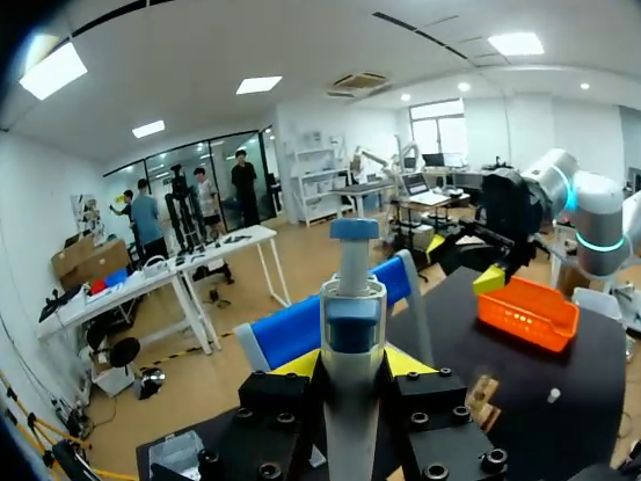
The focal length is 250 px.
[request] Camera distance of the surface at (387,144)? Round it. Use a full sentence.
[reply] Seen from the camera, the surface at (387,144) lies at a depth of 576 cm.
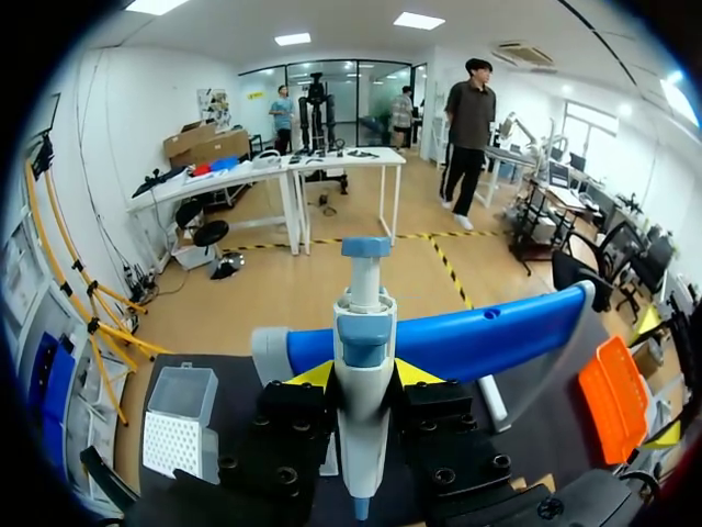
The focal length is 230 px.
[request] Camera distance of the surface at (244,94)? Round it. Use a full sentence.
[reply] Seen from the camera, the surface at (244,94) lies at a depth of 359 cm.
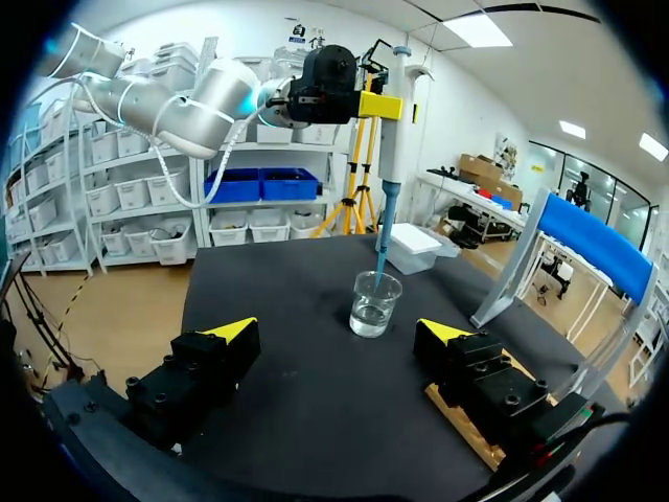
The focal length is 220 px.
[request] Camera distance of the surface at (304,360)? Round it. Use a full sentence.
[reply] Seen from the camera, the surface at (304,360) lies at a depth of 26 cm.
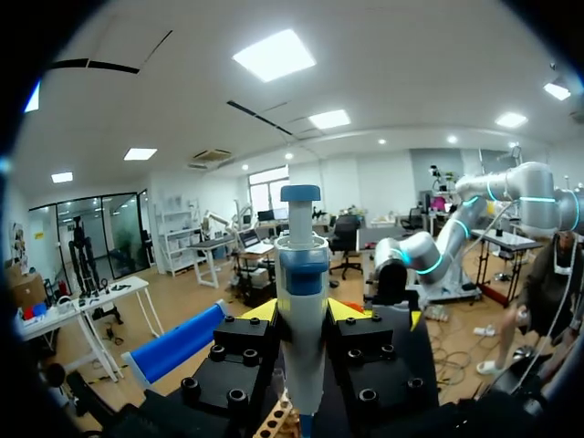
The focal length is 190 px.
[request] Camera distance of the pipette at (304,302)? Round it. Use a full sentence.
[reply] Seen from the camera, the pipette at (304,302) lies at a depth of 7 cm.
